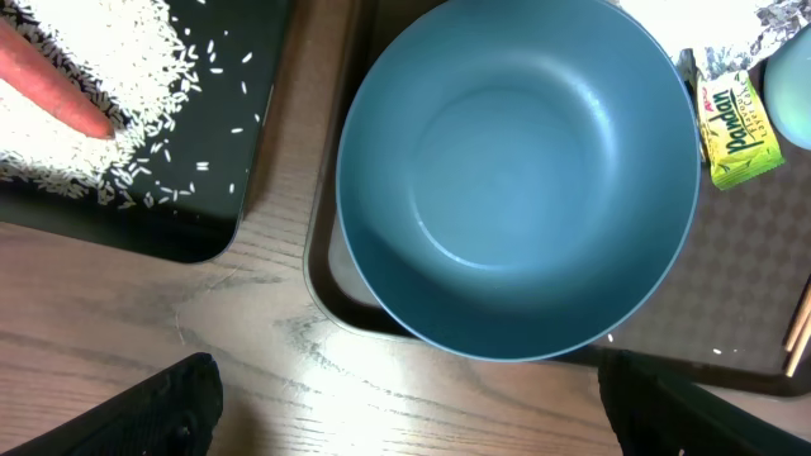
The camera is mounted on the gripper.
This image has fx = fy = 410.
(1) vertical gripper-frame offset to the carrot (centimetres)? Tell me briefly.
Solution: 5.2 cm up in the tool frame.
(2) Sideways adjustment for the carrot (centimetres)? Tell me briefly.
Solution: 19.2 cm to the left or so.
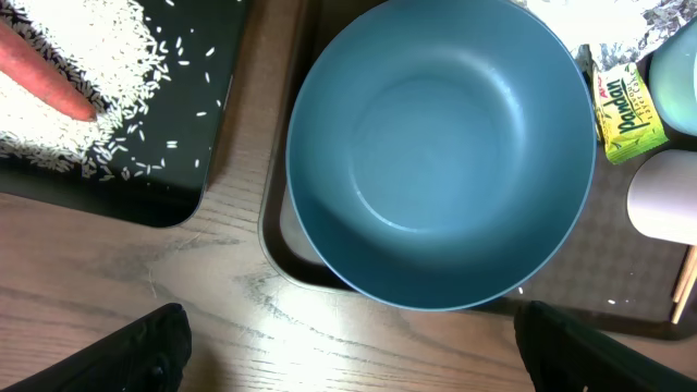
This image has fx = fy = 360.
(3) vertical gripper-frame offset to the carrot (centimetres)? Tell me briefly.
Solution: 5.1 cm up in the tool frame.
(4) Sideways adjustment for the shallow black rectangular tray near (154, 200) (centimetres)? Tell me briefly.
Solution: 13.9 cm to the left or so.
